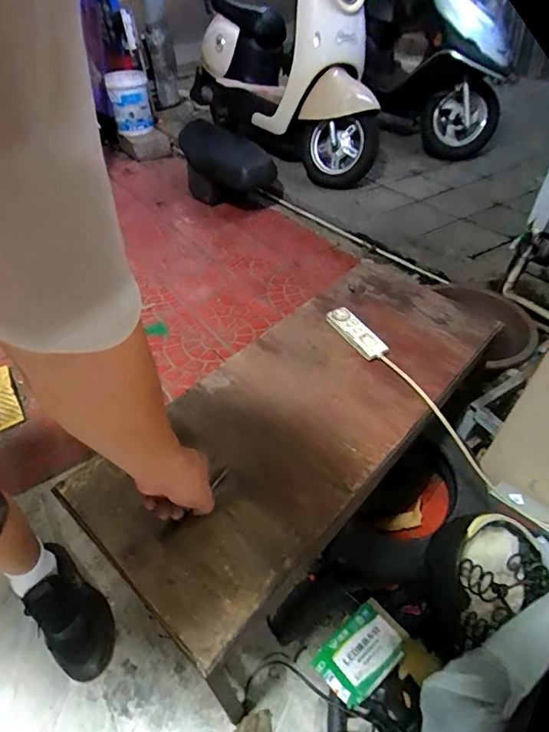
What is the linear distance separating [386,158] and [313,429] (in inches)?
84.98

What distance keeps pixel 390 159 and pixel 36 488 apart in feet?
7.51

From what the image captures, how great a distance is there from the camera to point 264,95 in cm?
229.3

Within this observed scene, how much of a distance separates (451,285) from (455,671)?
1177 millimetres

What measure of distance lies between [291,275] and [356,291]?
81.0 cm

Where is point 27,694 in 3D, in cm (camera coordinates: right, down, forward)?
(-44.7, 59.4, 78.7)

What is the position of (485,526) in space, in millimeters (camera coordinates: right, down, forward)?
(370, 281, 762)

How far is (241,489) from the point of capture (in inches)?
25.59

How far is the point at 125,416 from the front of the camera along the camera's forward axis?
400 mm

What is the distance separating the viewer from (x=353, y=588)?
882 millimetres

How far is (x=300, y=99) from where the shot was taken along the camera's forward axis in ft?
6.80

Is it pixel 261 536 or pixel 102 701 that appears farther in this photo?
pixel 102 701

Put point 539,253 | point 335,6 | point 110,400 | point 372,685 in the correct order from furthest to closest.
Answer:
point 335,6 → point 539,253 → point 372,685 → point 110,400

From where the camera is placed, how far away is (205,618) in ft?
1.74

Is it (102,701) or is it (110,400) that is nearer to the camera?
(110,400)

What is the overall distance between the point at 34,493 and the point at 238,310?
87.2 centimetres

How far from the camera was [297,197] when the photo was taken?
2.49 meters

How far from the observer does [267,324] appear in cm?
151.1

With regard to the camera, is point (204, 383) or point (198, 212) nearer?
point (204, 383)

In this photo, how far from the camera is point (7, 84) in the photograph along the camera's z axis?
142 mm

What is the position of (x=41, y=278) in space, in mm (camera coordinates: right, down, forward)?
(-117, -44, 219)

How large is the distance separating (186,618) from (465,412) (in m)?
0.74

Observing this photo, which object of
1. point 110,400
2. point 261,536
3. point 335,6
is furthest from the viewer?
point 335,6
